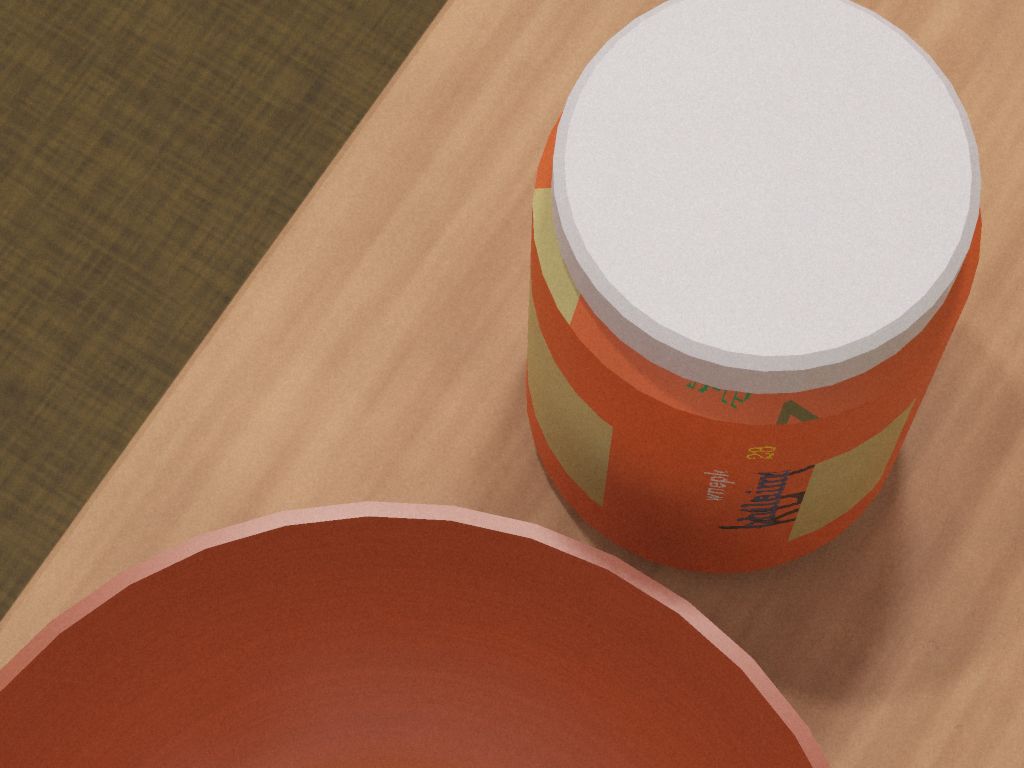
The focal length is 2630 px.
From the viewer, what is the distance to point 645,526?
0.53m

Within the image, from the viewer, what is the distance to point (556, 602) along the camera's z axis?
50.8 cm

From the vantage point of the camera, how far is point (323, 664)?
523 mm

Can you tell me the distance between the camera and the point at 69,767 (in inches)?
19.98

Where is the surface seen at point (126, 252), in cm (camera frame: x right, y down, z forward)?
(-18.0, -6.2, 123.3)

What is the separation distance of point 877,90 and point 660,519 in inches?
4.10

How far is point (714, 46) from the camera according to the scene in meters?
0.47

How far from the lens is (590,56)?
1.957 feet

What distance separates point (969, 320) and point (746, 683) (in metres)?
0.12

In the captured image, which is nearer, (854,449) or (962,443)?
(854,449)

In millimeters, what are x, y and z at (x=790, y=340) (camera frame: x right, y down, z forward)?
(47, -7, 446)

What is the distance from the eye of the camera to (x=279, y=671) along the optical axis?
0.52 meters

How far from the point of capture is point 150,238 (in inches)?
48.63

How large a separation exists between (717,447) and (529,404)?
0.08m

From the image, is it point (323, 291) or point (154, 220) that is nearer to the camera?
point (323, 291)

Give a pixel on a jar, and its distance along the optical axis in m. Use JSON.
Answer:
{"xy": [744, 275], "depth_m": 0.450}

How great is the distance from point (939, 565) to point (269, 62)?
0.77 m

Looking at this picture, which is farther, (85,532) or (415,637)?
(85,532)
